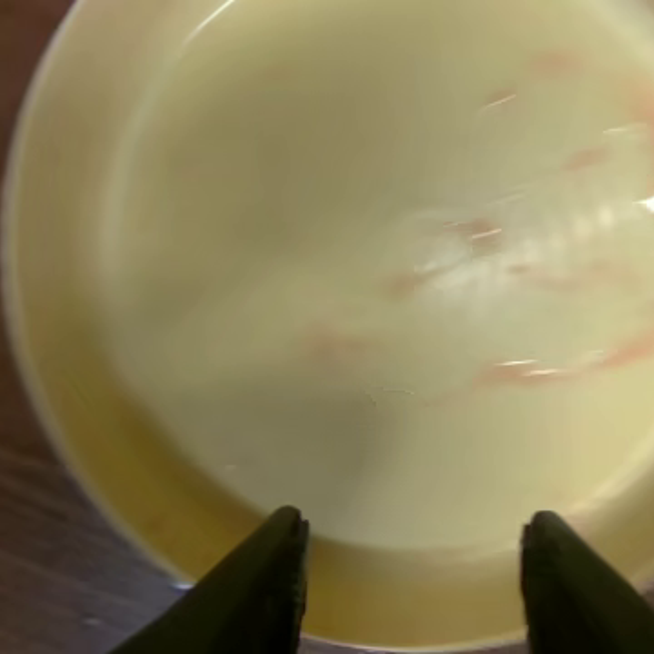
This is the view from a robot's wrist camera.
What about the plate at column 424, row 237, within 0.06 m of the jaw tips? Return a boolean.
false
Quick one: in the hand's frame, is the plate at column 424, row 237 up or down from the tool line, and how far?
0.030 m up
